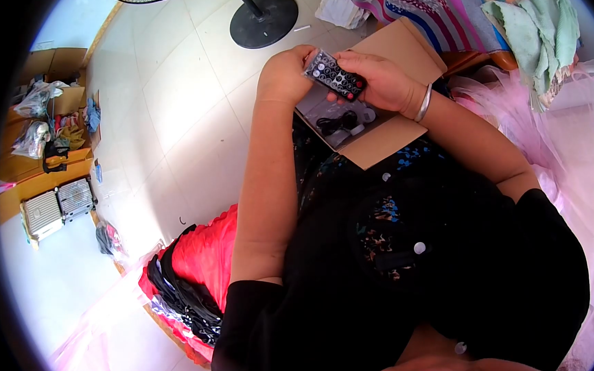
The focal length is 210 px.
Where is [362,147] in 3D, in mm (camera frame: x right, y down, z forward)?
(92, -55, 286)

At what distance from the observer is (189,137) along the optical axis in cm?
113.6

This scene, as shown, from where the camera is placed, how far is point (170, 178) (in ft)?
4.153

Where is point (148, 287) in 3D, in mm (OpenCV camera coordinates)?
(-920, 590, 931)

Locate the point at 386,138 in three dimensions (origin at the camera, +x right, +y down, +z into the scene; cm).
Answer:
(12.5, -6.7, 27.3)

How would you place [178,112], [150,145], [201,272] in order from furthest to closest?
[150,145], [178,112], [201,272]

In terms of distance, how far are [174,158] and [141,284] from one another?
0.840 meters

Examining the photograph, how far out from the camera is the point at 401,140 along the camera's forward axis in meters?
0.258

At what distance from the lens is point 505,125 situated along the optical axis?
1.084 ft

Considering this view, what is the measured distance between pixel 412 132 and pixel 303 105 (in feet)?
0.765

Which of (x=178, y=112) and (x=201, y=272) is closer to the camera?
(x=201, y=272)

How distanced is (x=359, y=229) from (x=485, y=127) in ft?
0.745

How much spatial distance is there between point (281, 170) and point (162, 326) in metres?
3.028

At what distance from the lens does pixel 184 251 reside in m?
0.779

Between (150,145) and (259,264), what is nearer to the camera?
(259,264)

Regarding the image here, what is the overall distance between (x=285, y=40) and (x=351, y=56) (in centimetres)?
81.1

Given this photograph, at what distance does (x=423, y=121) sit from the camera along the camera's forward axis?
0.247m

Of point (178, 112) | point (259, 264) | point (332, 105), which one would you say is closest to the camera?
point (259, 264)

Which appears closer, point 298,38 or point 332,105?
point 332,105

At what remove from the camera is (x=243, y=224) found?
254 mm

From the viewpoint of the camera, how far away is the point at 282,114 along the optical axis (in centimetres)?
25.7

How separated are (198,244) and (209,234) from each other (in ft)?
0.266

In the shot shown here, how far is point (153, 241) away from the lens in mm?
1474
